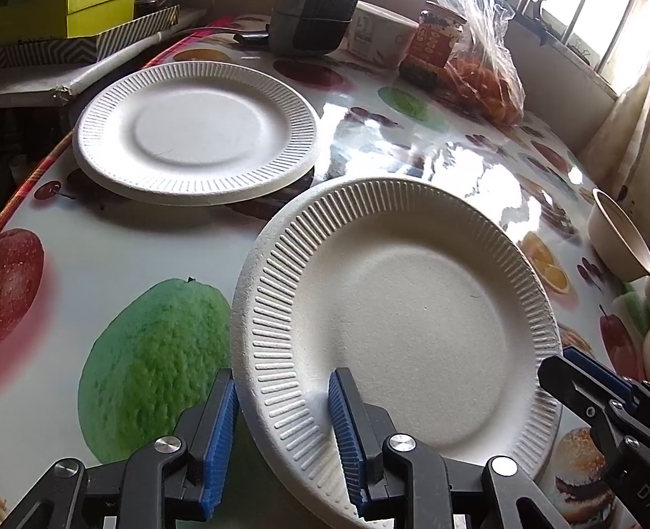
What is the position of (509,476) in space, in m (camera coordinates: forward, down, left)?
(0.062, 0.049, -0.046)

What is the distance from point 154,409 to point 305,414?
0.190 feet

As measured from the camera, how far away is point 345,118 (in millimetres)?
296

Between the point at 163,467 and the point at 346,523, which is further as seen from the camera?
the point at 346,523

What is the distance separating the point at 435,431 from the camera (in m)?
0.13

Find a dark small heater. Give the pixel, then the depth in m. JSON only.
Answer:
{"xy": [311, 21], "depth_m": 0.340}

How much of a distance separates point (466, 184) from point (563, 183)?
0.937ft

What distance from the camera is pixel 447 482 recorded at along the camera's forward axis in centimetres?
6.3

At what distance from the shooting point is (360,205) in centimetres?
16.8

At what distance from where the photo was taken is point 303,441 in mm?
104

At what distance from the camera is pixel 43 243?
0.14 meters

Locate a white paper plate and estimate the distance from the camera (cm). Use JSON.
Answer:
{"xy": [401, 318], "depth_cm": 15.3}

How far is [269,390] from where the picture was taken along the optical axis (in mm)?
110

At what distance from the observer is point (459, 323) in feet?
0.53

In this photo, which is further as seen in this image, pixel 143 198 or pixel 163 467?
pixel 143 198

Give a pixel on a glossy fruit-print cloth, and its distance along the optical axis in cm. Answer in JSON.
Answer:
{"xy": [149, 329], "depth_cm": 13.0}

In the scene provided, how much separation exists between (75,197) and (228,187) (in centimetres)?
9.3

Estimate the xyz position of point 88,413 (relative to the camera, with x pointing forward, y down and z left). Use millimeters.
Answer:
(100, 57, 90)

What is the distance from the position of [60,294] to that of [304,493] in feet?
0.44

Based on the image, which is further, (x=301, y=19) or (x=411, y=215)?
(x=301, y=19)
